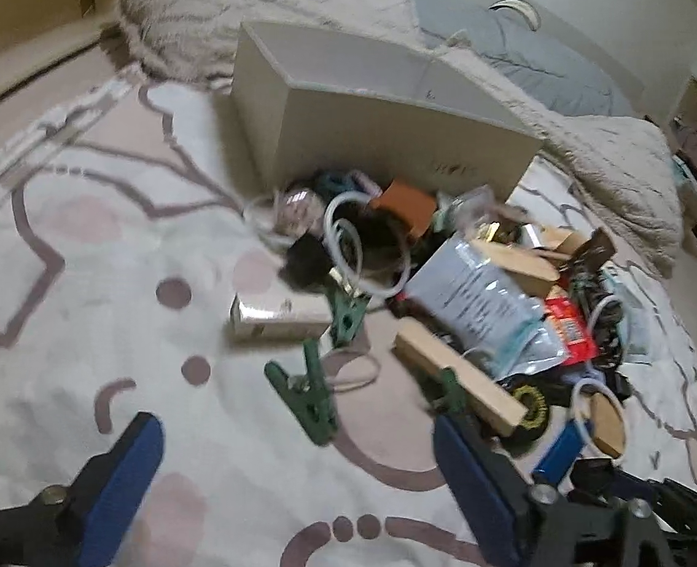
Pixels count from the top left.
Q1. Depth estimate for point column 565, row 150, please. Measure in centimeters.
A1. 57.9 cm, roughly.

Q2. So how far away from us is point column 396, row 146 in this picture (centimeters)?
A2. It's roughly 31.7 cm from the lens.

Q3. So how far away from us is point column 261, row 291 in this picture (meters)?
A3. The camera is 0.237 m from point column 261, row 291.

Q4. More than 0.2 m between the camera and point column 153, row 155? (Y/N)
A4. Y

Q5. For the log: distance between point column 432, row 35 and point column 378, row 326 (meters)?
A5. They're about 0.895 m apart.

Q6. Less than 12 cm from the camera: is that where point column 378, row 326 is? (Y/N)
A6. N

